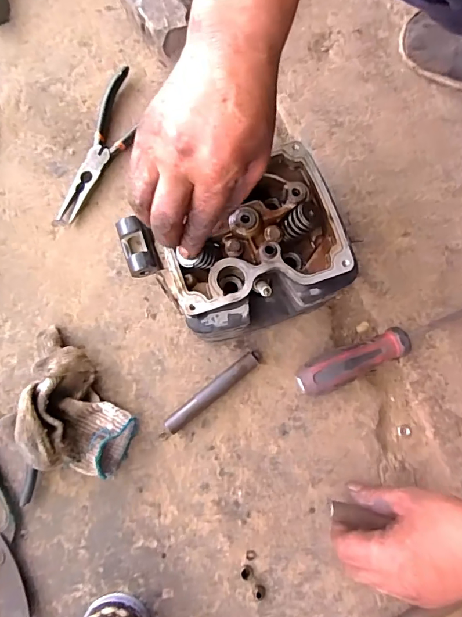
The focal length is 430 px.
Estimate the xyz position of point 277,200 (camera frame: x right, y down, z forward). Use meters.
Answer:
(0.045, -0.104, 0.416)

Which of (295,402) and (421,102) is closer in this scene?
(295,402)

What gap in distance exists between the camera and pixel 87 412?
410 millimetres

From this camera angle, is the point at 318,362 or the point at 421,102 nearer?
the point at 318,362

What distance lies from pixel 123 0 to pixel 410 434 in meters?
0.570

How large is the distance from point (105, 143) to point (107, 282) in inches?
6.13

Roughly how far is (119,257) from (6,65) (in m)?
0.275

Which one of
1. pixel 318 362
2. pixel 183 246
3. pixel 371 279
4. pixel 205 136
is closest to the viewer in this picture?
pixel 205 136

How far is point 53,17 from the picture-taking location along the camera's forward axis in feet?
1.706

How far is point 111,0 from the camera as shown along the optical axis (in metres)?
0.519

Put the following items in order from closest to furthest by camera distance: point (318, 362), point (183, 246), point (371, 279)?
point (183, 246)
point (318, 362)
point (371, 279)

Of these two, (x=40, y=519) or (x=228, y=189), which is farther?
(x=40, y=519)

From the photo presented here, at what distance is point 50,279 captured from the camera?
1.507 feet

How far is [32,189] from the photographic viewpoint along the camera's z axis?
0.475 m

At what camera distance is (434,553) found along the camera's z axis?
32.1 cm

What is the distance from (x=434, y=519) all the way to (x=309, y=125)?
16.13 inches

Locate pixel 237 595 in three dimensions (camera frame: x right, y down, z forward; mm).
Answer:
(6, 268, 403)

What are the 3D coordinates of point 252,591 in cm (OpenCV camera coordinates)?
(2.0, 26.4, 40.2)

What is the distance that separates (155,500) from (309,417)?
6.71 inches

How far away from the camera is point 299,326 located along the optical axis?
45.0 centimetres

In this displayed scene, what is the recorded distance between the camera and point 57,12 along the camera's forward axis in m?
0.521

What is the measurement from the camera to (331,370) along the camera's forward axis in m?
0.406

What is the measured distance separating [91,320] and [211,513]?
0.740 feet
